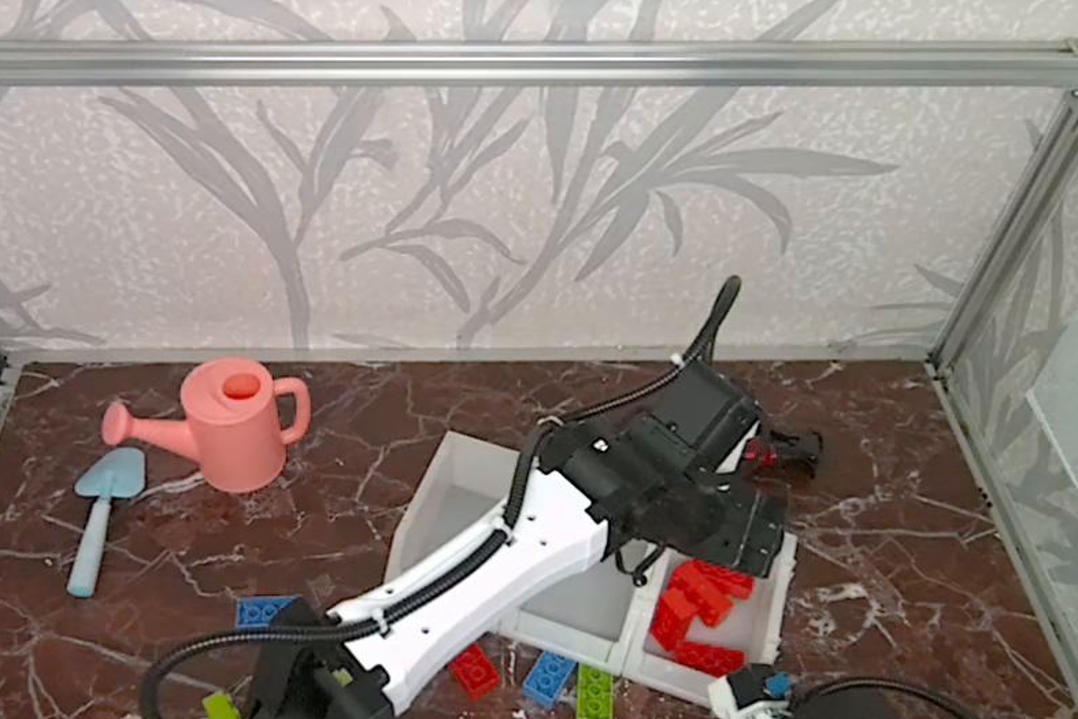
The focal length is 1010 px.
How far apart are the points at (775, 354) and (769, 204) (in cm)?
22.4
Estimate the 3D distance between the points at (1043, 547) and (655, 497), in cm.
70.0
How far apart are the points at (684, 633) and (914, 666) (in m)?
0.224
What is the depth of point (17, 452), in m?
1.145
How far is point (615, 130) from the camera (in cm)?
104.5
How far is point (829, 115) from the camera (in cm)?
103.7
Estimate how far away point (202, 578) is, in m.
1.030
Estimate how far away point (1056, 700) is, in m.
0.948
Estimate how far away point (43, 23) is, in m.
0.949
